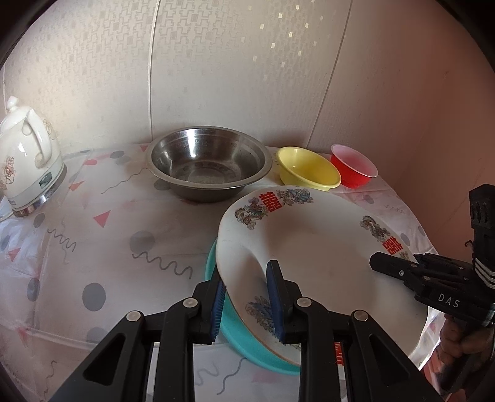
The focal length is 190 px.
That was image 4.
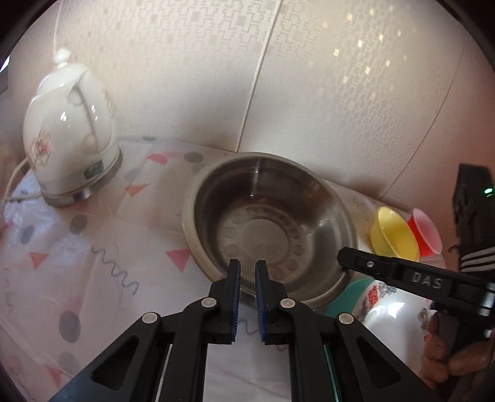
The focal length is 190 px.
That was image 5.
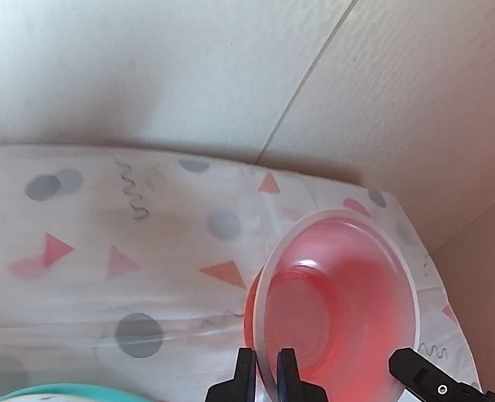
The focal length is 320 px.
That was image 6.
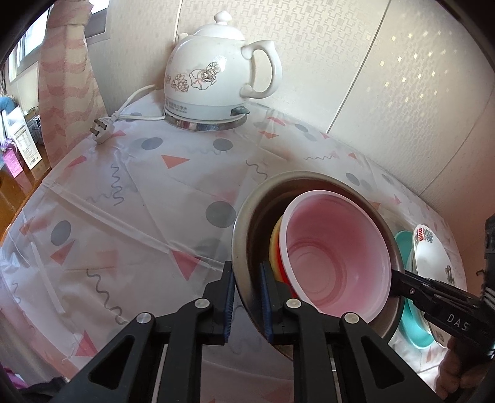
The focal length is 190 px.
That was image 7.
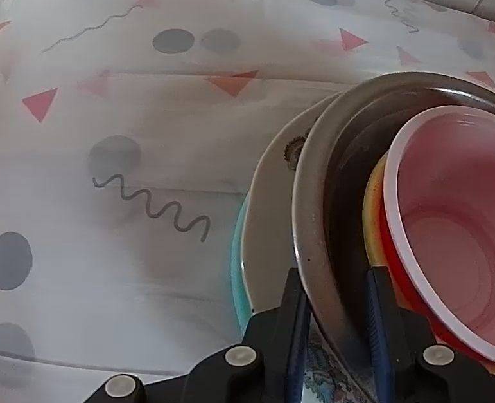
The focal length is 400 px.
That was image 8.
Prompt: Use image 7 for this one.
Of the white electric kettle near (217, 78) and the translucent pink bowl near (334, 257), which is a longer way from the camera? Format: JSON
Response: {"result": "white electric kettle"}

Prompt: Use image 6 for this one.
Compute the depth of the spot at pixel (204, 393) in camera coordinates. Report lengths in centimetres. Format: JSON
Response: {"result_cm": 16.3}

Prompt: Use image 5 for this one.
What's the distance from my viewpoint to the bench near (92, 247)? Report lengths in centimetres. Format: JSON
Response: {"result_cm": 14.9}

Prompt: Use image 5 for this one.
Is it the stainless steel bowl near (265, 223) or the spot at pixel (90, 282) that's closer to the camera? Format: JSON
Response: {"result": "spot at pixel (90, 282)"}

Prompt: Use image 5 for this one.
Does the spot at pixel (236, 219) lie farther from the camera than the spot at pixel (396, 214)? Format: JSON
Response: {"result": false}

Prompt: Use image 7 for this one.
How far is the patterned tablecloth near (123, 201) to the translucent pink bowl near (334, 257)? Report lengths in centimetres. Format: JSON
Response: {"result_cm": 22.4}

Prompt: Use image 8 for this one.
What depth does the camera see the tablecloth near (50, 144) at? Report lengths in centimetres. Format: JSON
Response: {"result_cm": 21.2}

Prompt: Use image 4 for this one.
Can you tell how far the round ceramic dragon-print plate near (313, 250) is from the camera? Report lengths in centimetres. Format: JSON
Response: {"result_cm": 17.1}

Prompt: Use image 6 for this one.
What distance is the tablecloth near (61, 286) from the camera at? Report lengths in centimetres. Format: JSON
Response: {"result_cm": 17.5}

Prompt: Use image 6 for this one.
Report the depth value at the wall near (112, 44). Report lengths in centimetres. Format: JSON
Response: {"result_cm": 22.4}

